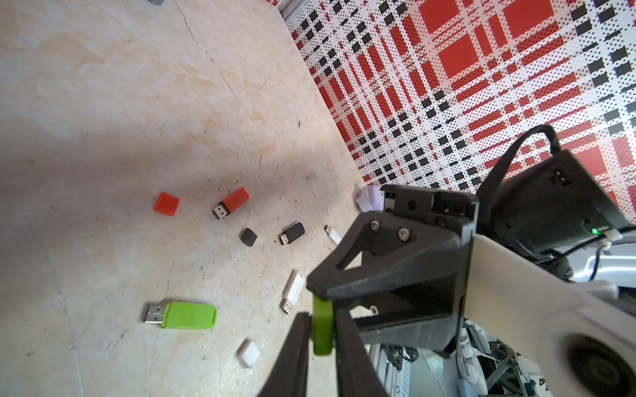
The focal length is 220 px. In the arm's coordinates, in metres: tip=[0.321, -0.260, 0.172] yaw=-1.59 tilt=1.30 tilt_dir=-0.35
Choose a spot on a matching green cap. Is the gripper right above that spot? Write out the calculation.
Matching green cap: pixel (323, 327)
Spot straight below the gripper: (321, 322)
Offset right in the picture ≈ -0.003 m
Offset up in the picture ≈ -0.003 m
Picture right, in the arm's axes = (cos(yaw), sin(yaw)) = (cos(-1.59), sin(-1.59)) = (-0.019, -1.000)
Picture up, in the arm's axes = (-sin(yaw), cos(yaw)) = (1.000, -0.019)
Move = offset right × picture right + offset up × picture up = -0.003 × (-0.019, -1.000) + (-0.003) × (1.000, -0.019) = (-0.003, 0.003) m
Target = tip + move = (0.321, -0.260) + (-0.003, 0.003) = (0.318, -0.257) m
Distance to move = √((-0.003)² + 0.003²) = 0.004 m
Lined up (within 0.02 m)? 0.004 < 0.02, so yes
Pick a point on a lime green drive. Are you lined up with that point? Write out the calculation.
Lime green drive: pixel (188, 315)
Spot straight below the gripper: (321, 322)
Offset right in the picture ≈ 0.006 m (measured parallel to the ground, though from here the point appears left of the landing spot)
Offset up in the picture ≈ 0.025 m
Picture right, in the arm's axes = (cos(yaw), sin(yaw)) = (cos(-1.59), sin(-1.59)) = (-0.019, -1.000)
Picture up, in the arm's axes = (-sin(yaw), cos(yaw)) = (1.000, -0.019)
Move = offset right × picture right + offset up × picture up = 0.006 × (-0.019, -1.000) + 0.025 × (1.000, -0.019) = (0.025, -0.006) m
Target = tip + move = (0.321, -0.260) + (0.025, -0.006) = (0.346, -0.266) m
Distance to move = √(0.025² + (-0.006)²) = 0.026 m
Lined up (within 0.02 m)? 0.026 ≥ 0.02, so no
